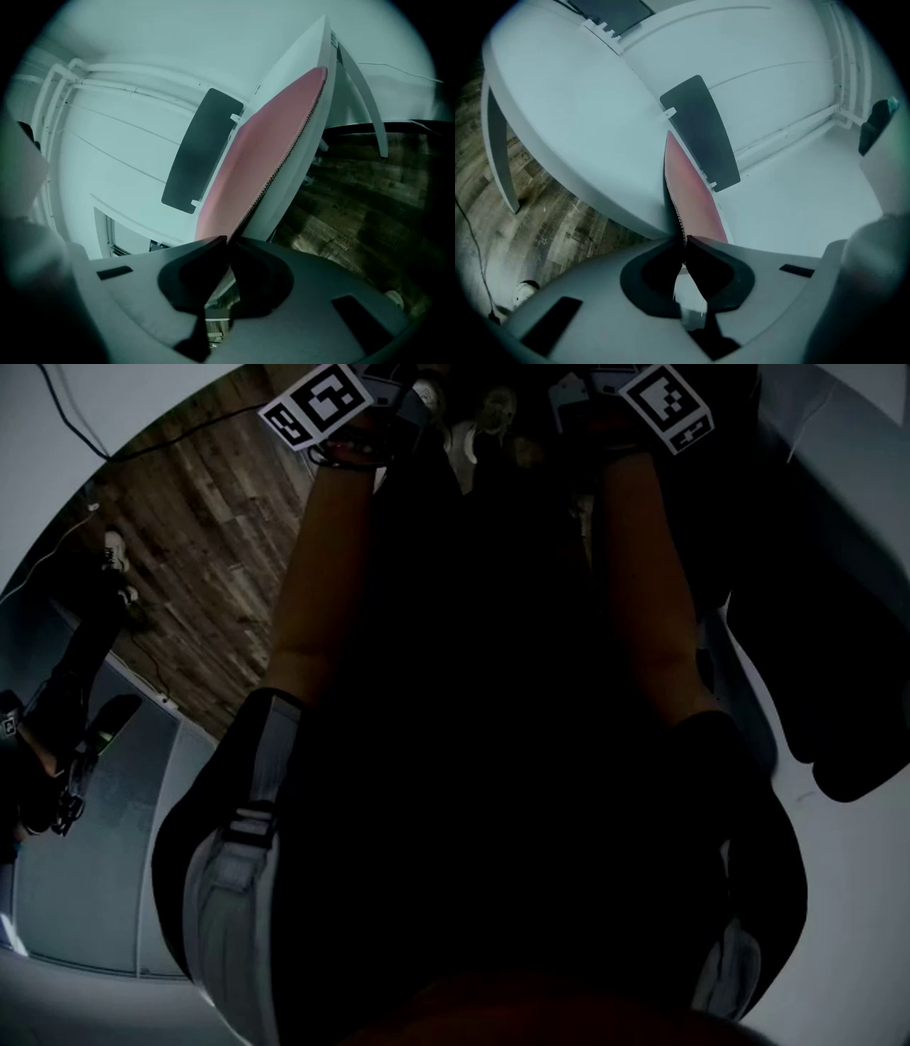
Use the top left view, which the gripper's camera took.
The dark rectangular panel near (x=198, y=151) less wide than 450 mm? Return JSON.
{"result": true}
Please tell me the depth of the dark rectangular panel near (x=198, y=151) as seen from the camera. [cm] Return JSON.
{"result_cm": 60.1}
